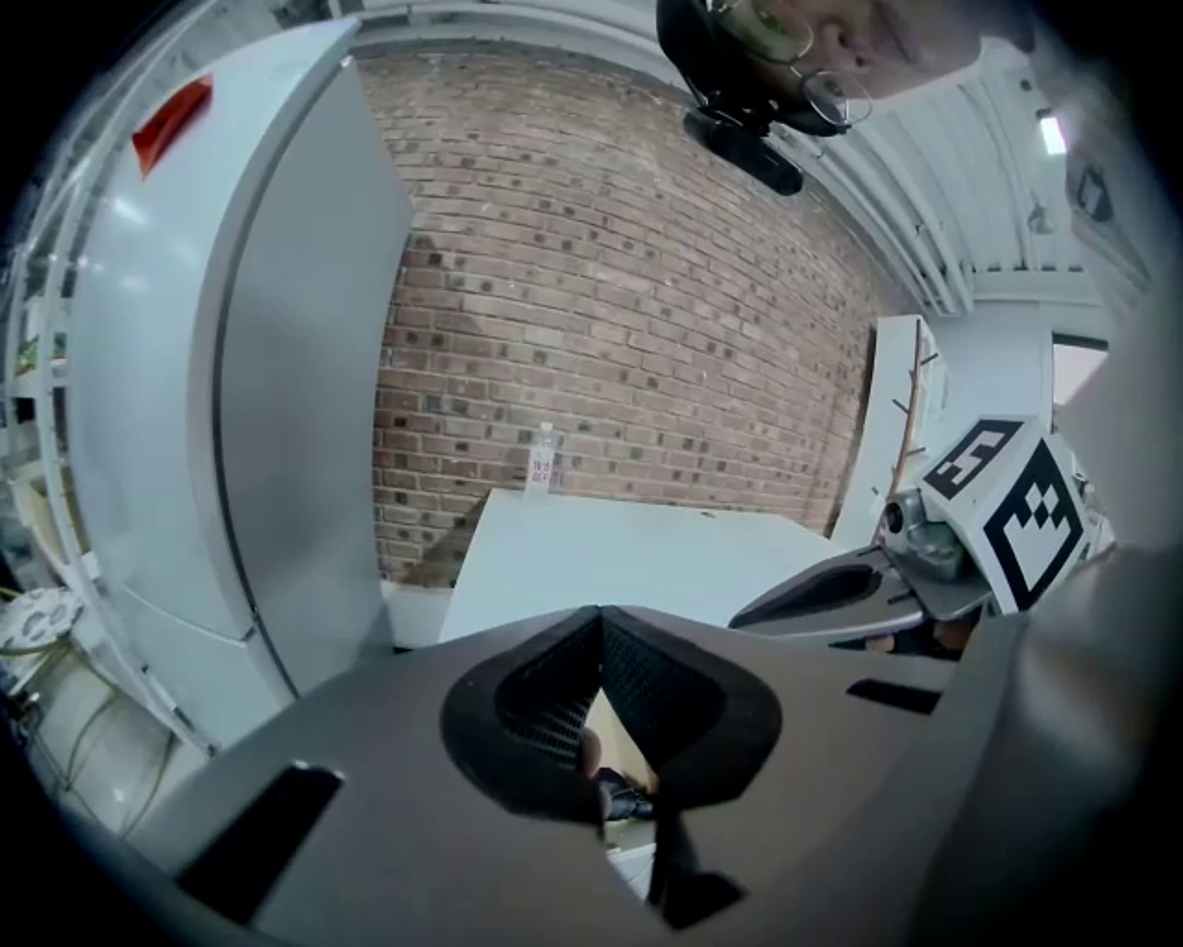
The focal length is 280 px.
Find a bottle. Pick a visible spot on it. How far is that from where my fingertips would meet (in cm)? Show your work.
Where the fingertips would meet: pixel (612, 602), depth ~ 11.0 cm
Bottle: pixel (540, 472), depth ~ 71.6 cm
Ahead = object depth - fingertip depth = 71.6 - 11.0 = 60.6 cm
Right of the fingertips ~ -14.5 cm
Down from the fingertips ~ -5.8 cm
Straight-line distance = sqrt(ahead**2 + right**2 + down**2) = sqrt(60.6**2 + (-14.5)**2 + (-5.8)**2) = 62.6 cm
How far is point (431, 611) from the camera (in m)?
0.816
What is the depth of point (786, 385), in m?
1.002
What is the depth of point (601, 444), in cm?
85.7
